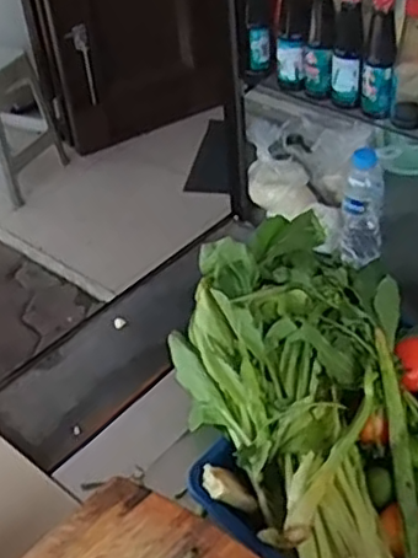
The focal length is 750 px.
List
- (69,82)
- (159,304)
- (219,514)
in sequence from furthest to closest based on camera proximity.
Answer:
(69,82)
(159,304)
(219,514)

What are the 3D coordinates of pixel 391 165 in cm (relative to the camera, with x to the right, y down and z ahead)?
(29.5, -18.4, 117.7)

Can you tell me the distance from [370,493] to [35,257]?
80.70 inches

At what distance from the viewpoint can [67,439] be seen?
87.7cm

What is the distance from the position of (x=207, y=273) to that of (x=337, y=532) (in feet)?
0.988

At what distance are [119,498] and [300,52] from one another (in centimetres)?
55.1

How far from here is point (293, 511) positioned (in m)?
0.635

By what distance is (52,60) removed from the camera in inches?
106.41

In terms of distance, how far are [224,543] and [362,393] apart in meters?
0.244

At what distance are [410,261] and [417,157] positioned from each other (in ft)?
0.731

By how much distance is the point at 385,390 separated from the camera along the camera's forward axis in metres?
0.764

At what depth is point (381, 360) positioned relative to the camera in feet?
2.532

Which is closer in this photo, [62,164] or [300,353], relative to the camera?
[300,353]

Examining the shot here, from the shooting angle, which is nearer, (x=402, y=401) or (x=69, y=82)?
(x=402, y=401)

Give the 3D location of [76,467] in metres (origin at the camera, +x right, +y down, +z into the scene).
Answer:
(-0.138, 0.199, 0.823)

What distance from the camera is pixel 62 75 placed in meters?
2.727

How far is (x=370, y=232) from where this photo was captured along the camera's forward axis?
3.350 feet

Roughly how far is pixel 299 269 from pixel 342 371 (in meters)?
0.120

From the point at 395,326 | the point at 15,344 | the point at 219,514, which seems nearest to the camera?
the point at 219,514

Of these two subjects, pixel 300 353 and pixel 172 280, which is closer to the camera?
pixel 300 353

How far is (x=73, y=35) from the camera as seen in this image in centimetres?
262.7

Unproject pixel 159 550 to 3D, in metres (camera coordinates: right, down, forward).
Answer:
(-0.036, 0.204, 0.587)

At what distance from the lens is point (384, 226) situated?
1049 mm
